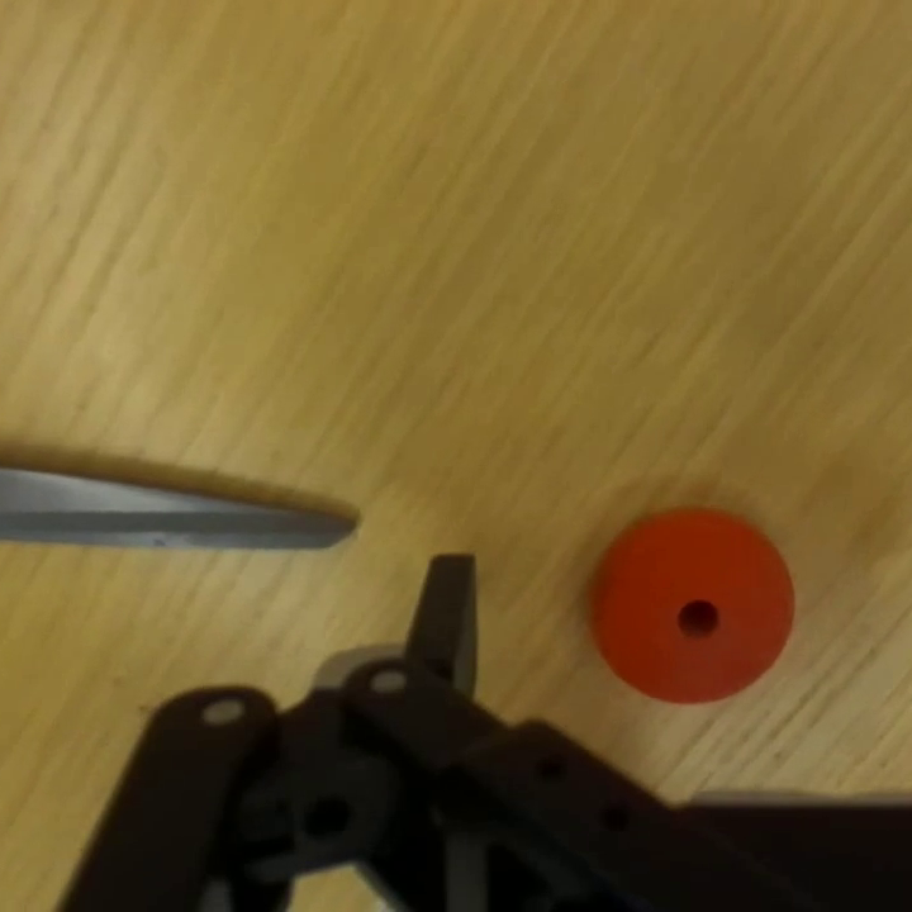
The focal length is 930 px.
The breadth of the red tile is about 3.7 centimetres.
